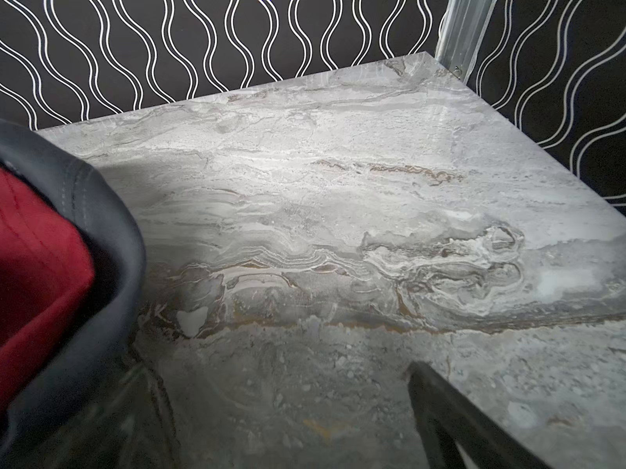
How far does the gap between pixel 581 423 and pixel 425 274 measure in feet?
0.278

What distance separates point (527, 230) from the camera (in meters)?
0.194

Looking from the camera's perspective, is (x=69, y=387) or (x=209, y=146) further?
(x=209, y=146)

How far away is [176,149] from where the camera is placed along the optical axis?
0.276 metres

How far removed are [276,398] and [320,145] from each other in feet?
0.684

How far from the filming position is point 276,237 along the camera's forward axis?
0.653ft

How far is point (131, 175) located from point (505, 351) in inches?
12.85

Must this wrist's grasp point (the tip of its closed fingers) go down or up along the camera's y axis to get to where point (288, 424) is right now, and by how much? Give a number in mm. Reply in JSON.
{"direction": "down", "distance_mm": 39}

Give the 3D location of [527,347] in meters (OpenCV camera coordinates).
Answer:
(0.110, 0.055, 0.151)

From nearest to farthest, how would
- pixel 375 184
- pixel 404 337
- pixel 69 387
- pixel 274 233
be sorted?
1. pixel 69 387
2. pixel 404 337
3. pixel 274 233
4. pixel 375 184

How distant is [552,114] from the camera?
24.3 cm

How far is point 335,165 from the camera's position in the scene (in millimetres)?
246

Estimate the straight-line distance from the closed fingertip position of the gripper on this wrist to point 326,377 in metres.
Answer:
0.055

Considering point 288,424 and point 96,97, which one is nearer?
point 288,424

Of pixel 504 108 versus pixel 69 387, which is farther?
pixel 504 108

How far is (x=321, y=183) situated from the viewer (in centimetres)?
23.2

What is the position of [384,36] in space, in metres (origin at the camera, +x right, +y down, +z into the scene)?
(0.097, -0.258, 0.376)

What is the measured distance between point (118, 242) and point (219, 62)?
0.345 metres

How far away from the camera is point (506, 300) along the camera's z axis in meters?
0.166

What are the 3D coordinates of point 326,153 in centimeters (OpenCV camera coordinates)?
(1.1, -7.4, 25.7)

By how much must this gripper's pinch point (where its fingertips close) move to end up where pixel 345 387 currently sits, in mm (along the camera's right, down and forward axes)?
(27, 25, 45)

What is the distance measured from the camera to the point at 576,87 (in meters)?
0.224

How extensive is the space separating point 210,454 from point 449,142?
287 millimetres

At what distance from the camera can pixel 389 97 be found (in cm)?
31.8

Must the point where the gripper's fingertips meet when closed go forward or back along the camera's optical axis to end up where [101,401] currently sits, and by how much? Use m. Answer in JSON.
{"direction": "back", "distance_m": 0.027}

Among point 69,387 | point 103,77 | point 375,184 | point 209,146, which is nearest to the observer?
point 69,387

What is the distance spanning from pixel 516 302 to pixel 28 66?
0.571m
